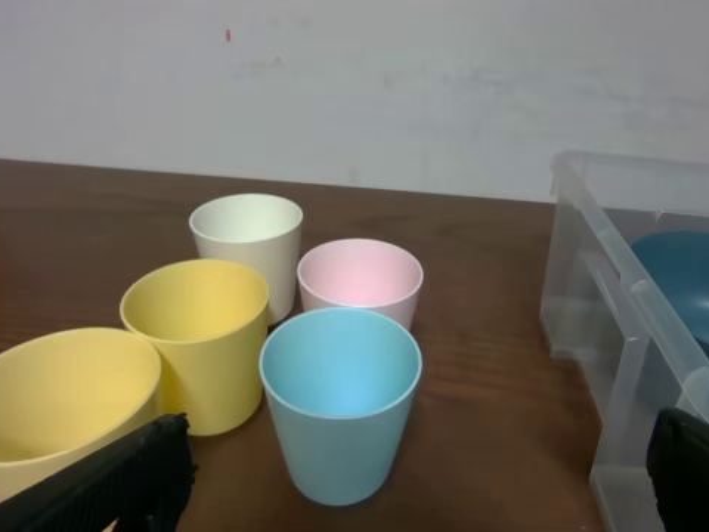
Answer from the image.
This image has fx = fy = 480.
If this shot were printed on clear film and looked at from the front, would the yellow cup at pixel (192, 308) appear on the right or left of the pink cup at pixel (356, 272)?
left
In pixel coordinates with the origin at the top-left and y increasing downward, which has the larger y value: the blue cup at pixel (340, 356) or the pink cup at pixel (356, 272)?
the blue cup
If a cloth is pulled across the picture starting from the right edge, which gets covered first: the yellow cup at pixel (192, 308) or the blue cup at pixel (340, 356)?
the blue cup
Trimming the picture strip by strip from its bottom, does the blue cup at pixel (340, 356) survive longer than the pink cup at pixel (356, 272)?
no
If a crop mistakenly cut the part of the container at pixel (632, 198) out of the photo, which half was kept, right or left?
left
